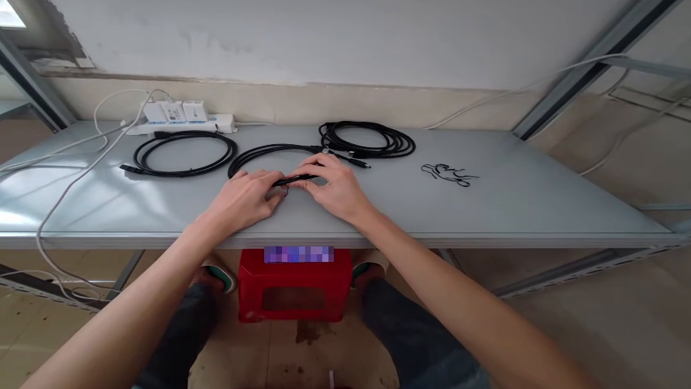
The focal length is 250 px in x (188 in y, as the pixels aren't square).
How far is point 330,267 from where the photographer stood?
0.647 meters

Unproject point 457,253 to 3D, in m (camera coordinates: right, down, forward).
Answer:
(0.445, 0.311, 1.171)

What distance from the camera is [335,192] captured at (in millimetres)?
330

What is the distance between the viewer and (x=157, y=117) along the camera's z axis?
440 millimetres

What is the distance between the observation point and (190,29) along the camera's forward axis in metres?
0.363

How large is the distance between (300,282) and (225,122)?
557mm

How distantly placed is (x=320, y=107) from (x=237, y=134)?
0.209 m

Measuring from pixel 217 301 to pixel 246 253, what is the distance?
40.8cm

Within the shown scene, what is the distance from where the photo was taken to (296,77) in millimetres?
474

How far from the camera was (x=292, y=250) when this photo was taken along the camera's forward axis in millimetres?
609

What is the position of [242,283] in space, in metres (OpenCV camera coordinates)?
(-0.261, 0.294, 0.619)

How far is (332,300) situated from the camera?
0.759 meters

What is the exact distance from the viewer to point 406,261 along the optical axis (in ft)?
1.049

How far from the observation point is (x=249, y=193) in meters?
0.300

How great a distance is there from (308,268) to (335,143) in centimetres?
40.9

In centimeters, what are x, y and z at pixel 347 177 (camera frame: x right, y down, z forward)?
(0.1, -3.1, 32.8)

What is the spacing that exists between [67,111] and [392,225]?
75.9 centimetres
